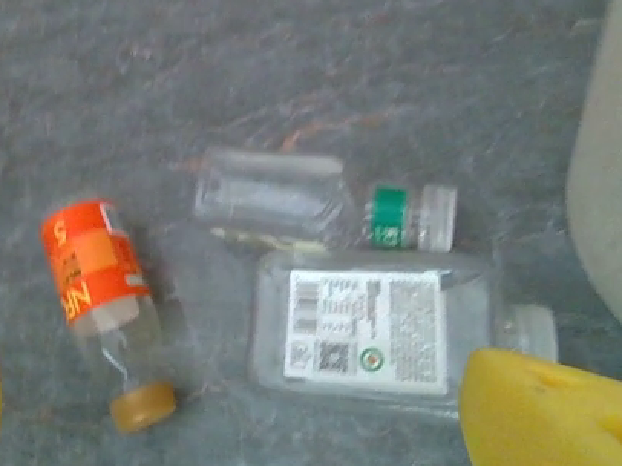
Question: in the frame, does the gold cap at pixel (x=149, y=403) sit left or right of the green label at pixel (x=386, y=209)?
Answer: left

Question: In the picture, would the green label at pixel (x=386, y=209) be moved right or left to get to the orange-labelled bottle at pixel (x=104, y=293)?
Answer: left

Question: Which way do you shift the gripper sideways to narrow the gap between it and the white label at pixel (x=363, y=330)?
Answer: right

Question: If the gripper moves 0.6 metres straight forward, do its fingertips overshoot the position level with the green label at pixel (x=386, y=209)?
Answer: yes

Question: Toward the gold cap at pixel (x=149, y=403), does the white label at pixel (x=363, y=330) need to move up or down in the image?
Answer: down

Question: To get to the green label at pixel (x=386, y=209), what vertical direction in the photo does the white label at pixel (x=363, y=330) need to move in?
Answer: up

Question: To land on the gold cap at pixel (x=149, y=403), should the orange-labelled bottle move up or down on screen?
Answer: down

